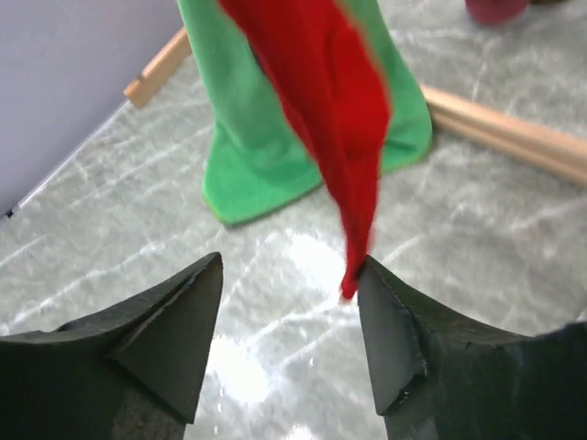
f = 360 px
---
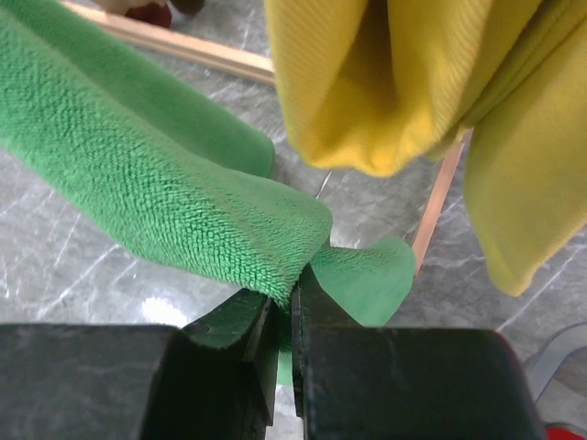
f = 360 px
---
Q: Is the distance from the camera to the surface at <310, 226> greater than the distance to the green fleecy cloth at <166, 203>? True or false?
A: true
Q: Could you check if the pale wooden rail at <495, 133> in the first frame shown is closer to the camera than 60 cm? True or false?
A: true
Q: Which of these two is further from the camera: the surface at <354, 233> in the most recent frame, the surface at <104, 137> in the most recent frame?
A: Of the surface at <354, 233> in the most recent frame and the surface at <104, 137> in the most recent frame, the more remote from the camera is the surface at <354, 233> in the most recent frame.
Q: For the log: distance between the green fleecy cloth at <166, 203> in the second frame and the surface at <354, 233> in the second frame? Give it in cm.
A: Taking depth into account, the green fleecy cloth at <166, 203> in the second frame and the surface at <354, 233> in the second frame are 25 cm apart.
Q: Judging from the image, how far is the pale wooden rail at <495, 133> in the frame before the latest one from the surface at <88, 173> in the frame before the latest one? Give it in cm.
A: The actual distance between the pale wooden rail at <495, 133> in the frame before the latest one and the surface at <88, 173> in the frame before the latest one is close to 43 cm.
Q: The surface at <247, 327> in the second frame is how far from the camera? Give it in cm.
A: The estimated depth of the surface at <247, 327> in the second frame from the camera is 7 cm.
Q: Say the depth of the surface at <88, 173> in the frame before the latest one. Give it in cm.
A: The distance from the camera to the surface at <88, 173> in the frame before the latest one is 42 cm.
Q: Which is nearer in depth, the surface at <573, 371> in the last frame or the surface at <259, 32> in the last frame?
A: The surface at <573, 371> in the last frame and the surface at <259, 32> in the last frame differ in depth, and the closer of them is the surface at <573, 371> in the last frame.
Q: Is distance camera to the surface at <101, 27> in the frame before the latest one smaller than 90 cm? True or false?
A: true
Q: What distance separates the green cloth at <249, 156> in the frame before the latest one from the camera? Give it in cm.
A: The green cloth at <249, 156> in the frame before the latest one sits 34 cm from the camera.
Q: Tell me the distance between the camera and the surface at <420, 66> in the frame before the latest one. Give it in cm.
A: In camera coordinates, the surface at <420, 66> in the frame before the latest one has a depth of 37 cm.
